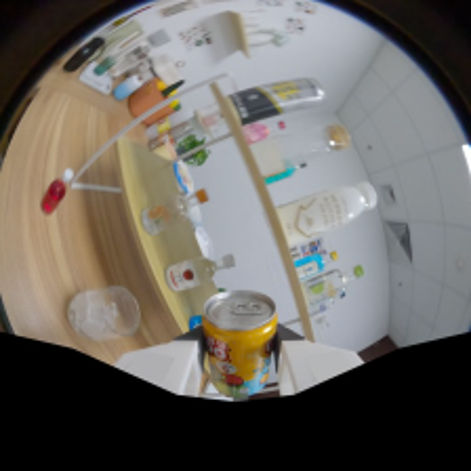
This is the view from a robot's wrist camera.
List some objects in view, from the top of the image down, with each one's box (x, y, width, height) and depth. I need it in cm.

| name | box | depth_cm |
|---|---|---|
| bottle with black label | [227, 78, 97, 48] | 19.1 |
| orange container | [128, 80, 47, 46] | 48.4 |
| wooden shelf | [210, 84, 105, 257] | 18.4 |
| clear glass bottle | [296, 124, 55, 29] | 19.6 |
| green potted plant | [177, 135, 33, 31] | 130.2 |
| white bottle | [296, 181, 80, 57] | 19.6 |
| clear glass bottle | [141, 189, 67, 47] | 22.5 |
| white bottle | [166, 254, 70, 36] | 23.1 |
| bottle with green cap | [303, 265, 61, 48] | 20.8 |

